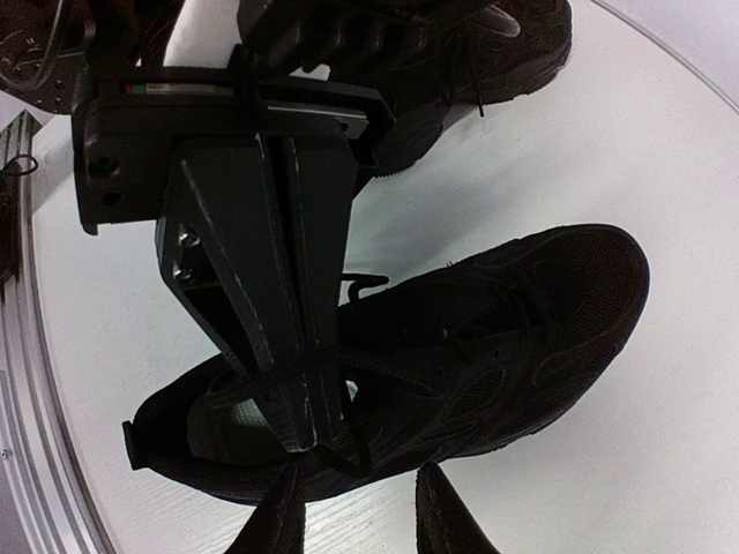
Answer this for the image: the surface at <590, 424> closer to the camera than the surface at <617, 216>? yes
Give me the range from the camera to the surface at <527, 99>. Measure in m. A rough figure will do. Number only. 0.30
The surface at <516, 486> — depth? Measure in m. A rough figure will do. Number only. 0.20
